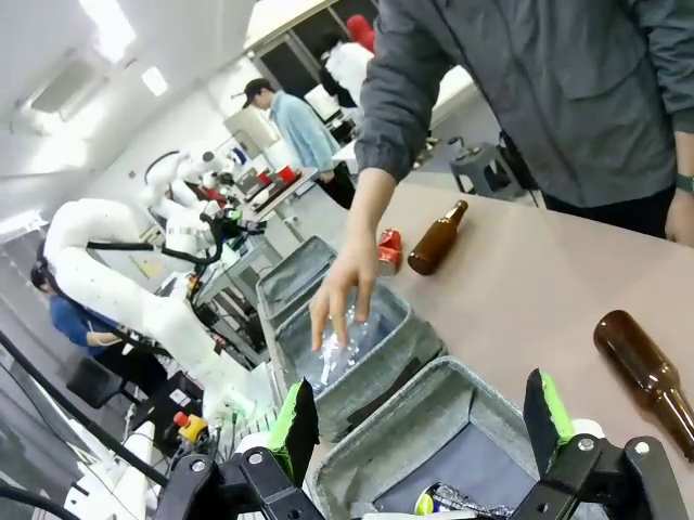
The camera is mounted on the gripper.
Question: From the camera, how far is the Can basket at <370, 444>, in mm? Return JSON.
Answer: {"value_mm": 436}

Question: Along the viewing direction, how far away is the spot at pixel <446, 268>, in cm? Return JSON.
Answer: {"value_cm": 70.1}

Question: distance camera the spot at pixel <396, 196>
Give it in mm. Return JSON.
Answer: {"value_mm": 1129}

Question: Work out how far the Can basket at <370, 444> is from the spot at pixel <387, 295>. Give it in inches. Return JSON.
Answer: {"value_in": 9.8}

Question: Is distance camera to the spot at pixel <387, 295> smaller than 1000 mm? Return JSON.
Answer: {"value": true}

